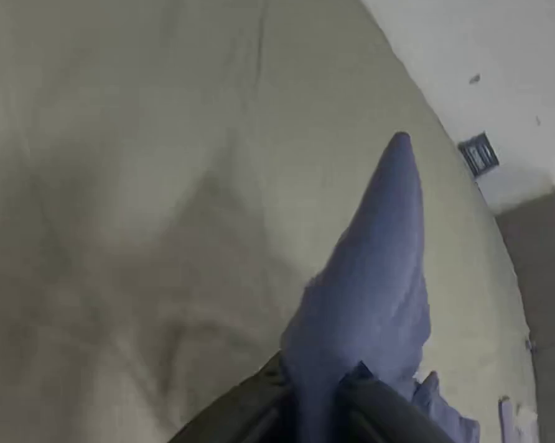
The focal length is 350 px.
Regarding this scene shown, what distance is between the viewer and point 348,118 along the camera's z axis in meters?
0.470

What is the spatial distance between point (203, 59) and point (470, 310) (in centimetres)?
63.7

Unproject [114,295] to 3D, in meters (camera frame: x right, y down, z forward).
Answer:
(-0.088, 0.040, 0.177)

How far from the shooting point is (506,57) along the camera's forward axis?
2.963 feet

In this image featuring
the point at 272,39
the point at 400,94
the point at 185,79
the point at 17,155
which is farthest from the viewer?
the point at 400,94

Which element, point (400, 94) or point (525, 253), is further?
point (525, 253)

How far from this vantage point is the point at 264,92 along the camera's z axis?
1.096ft

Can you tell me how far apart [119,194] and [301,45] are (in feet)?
1.157

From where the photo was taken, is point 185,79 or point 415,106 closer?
point 185,79

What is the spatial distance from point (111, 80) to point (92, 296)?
138 millimetres

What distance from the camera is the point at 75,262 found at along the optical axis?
166 mm

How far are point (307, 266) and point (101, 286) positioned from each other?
0.575ft

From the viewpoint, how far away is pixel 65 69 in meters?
0.183

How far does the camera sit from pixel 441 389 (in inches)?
16.67

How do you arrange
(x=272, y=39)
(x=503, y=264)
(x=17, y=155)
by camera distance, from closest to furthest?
(x=17, y=155) → (x=272, y=39) → (x=503, y=264)

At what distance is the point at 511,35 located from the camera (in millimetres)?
846

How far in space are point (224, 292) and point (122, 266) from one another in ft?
0.238

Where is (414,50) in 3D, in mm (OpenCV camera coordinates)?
(429, -551, 984)

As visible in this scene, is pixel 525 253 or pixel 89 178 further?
pixel 525 253

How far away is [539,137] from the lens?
1.068 m

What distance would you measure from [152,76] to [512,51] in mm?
1156

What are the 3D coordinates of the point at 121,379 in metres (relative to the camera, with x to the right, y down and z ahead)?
(-0.084, 0.083, 0.165)

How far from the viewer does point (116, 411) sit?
0.156m
